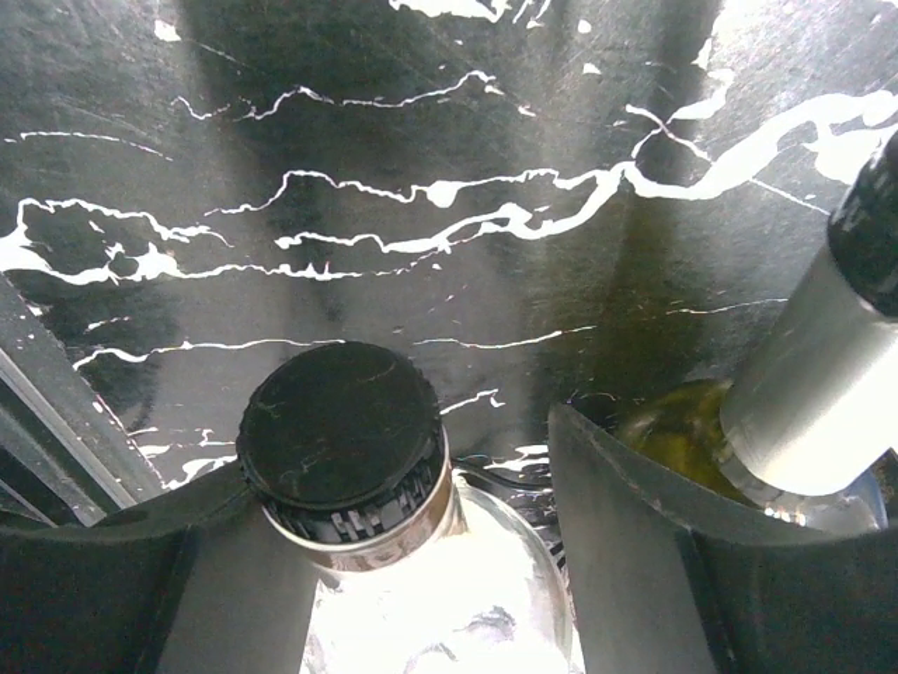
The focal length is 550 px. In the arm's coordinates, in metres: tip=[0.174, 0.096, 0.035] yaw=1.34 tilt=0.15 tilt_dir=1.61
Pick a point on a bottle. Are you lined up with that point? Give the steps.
Bottle: pixel (382, 485)
Going straight down, the gripper lands at: (433, 349)
Gap right in the image ≈ -0.015 m
Gap up in the image ≈ 0.044 m (measured in the arm's xy plane; from this camera angle, the point appears below the landing spot)
Image right, in the arm's axes = (cos(yaw), sin(yaw)) = (cos(1.34), sin(1.34)) = (0.229, 0.973)
Image up, in the arm's axes = (-sin(yaw), cos(yaw)) = (-0.973, 0.229)
Move = gap right * image right + gap up * image up = -0.015 * (0.229, 0.973) + 0.044 * (-0.973, 0.229) = (-0.046, -0.005) m
New position = tip + move = (0.174, 0.096) + (-0.046, -0.005) = (0.128, 0.091) m
Distance to move = sqrt((-0.046)^2 + (-0.005)^2) = 0.046 m
Lined up (within 0.02 m)? 0.046 >= 0.02, so no
